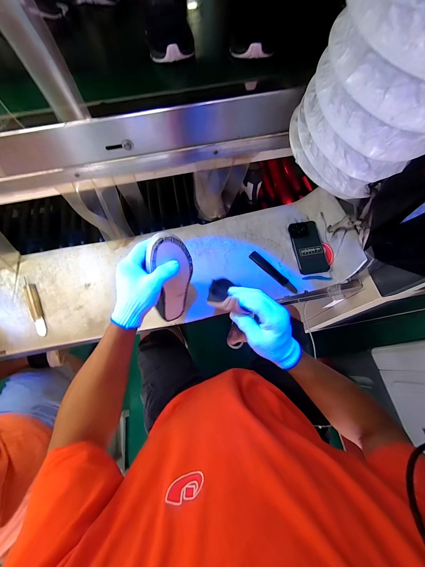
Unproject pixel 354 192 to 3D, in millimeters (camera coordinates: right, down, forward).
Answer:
(262, -167, 393)

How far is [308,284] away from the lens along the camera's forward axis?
596 mm

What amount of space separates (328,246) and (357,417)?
41.9cm

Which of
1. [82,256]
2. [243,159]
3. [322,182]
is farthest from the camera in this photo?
[82,256]

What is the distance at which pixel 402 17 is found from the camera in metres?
0.194

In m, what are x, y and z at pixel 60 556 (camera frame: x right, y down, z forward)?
(-0.135, 0.242, 0.189)

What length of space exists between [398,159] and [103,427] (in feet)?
2.001

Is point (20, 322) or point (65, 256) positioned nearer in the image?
point (20, 322)

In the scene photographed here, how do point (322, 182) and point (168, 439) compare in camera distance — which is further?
point (322, 182)

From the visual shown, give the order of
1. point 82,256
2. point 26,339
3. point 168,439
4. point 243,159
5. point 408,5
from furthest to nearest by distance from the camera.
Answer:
point 82,256, point 26,339, point 243,159, point 168,439, point 408,5

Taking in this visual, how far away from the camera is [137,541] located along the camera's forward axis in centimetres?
19.2

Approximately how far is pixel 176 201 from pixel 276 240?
39.8cm

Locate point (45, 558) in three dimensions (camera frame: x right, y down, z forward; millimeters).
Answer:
(-147, 241, 187)

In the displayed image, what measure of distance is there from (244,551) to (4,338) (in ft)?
2.365

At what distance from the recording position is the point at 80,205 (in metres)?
0.526

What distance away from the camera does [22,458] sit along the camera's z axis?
545mm

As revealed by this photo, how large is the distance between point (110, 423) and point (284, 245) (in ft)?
1.955

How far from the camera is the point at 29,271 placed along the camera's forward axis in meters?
0.645

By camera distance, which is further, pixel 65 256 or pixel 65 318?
pixel 65 256

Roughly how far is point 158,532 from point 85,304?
1.782 feet

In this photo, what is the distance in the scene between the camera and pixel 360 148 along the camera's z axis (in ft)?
0.982

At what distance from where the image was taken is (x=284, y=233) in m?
0.652

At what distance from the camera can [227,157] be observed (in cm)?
49.6
